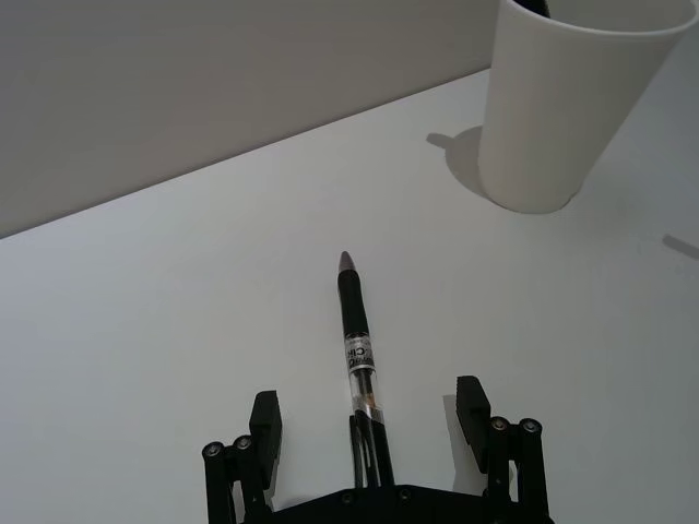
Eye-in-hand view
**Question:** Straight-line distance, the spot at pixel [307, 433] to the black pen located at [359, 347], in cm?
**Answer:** 4.2 centimeters

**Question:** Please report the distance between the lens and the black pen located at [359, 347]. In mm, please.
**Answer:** 190 millimeters

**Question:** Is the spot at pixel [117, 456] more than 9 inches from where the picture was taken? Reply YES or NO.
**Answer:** NO

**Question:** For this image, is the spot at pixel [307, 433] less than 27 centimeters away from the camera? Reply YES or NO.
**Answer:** YES

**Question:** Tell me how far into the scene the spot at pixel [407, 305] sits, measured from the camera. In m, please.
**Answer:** 0.222 meters

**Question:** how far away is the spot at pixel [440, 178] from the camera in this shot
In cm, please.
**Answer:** 29.5 centimeters

